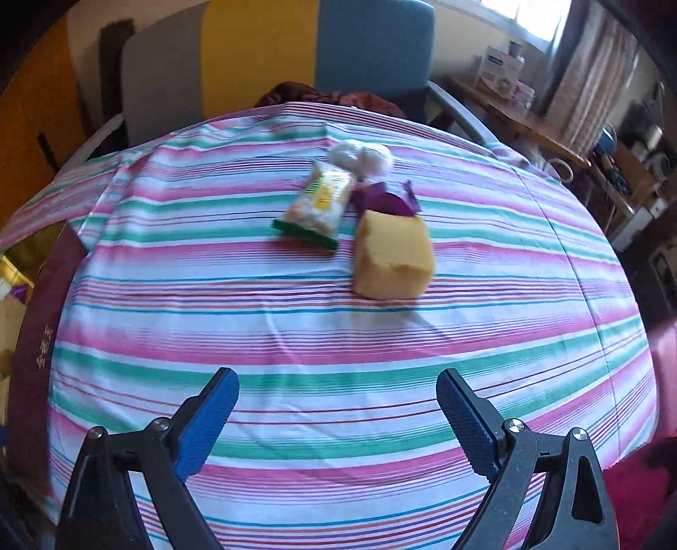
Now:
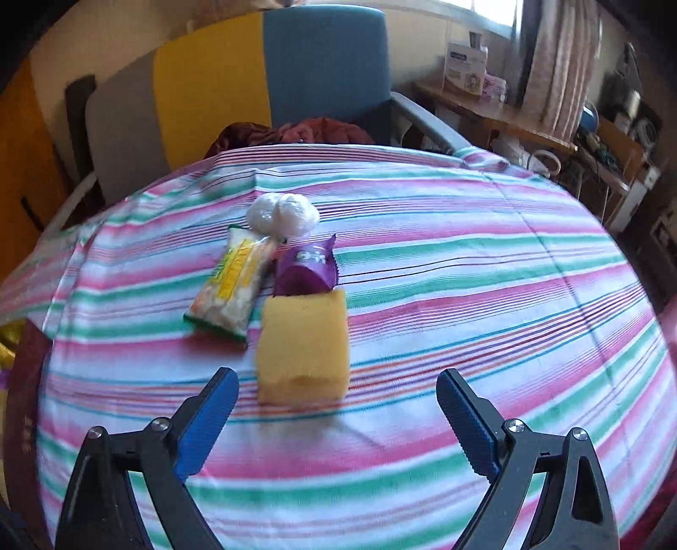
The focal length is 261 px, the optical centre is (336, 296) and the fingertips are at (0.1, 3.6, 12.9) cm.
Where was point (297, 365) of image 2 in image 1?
[399, 257]
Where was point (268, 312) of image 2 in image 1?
[371, 220]
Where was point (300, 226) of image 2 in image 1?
[383, 168]
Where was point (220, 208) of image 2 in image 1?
[293, 147]
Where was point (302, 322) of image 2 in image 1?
[398, 231]
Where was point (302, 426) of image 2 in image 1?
[386, 316]
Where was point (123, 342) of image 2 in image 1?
[193, 244]
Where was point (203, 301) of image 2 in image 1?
[300, 208]
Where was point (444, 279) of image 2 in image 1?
[484, 232]
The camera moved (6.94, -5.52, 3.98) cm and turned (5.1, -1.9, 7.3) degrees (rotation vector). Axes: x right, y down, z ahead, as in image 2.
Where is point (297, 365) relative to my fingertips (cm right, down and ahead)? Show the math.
Match in image 1: (399, 257)
Lens distortion: small
With the camera's turn undone = (399, 257) rotated by (-5.1, 1.9, -7.3) degrees = (403, 272)
Disparity in x = 403 - 297 = 106 px
Pixels from centre = 403 - 336 = 67 px
Depth = (focal length * move right - pixels from centre * move ahead) / disparity = (261 * 6.94 - 67 * 3.98) / 106 = (1811.34 - 266.66) / 106 = 1544.68 / 106 = 14.6 cm
Right of the camera ≈ -2.3 cm
Down from the camera ≈ 4.0 cm
From the fingertips = (right, down, depth) - fingertips = (-2.3, 4.0, 14.6) - (0.1, 3.6, 12.9) = (-2.4, 0.4, 1.7) cm
Between the fingers? maybe
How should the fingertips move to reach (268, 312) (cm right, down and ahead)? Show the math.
Match in image 1: (371, 220)
Lens distortion: small
With the camera's turn undone = (371, 220) rotated by (-5.1, 1.9, -7.3) degrees = (371, 240)
Disparity in x = 371 - 268 = 103 px
Pixels from centre = 371 - 336 = 35 px
Depth = (focal length * move right - pixels from centre * move ahead) / disparity = (261 * 6.94 - 35 * 3.98) / 103 = (1811.34 - 139.3) / 103 = 1672.04 / 103 = 16.2 cm
Right of the camera = (x - centre x) * depth / focal length = (268 - 336) * 16.2 / 261 = -4.2 cm
Down from the camera = (y - centre y) * depth / focal length = (312 - 296) * 16.2 / 261 = 1.0 cm
From the fingertips = (right, down, depth) - fingertips = (-4.2, 1.0, 16.2) - (0.1, 3.6, 12.9) = (-4.3, -2.6, 3.3) cm
Between the fingers? no
